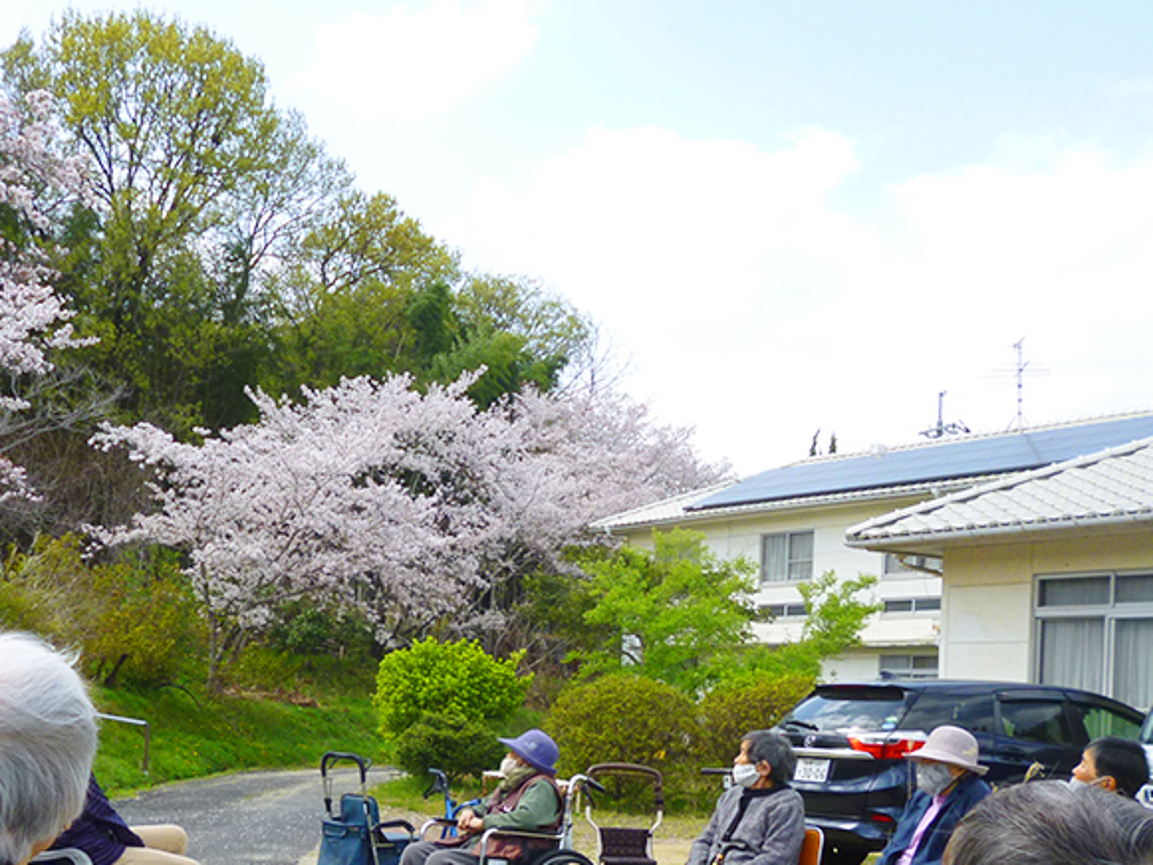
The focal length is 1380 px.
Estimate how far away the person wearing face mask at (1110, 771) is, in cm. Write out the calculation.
Edge pixels: (1082, 754), (1149, 775)
Actual span ≈ 29.5 cm
Span in pixels = √((1149 − 1082)² + (775 − 754)²) = 70 px
Distance = focal length × actual span / span in pixels = 1380 × 29.5 / 70 = 581.6 cm
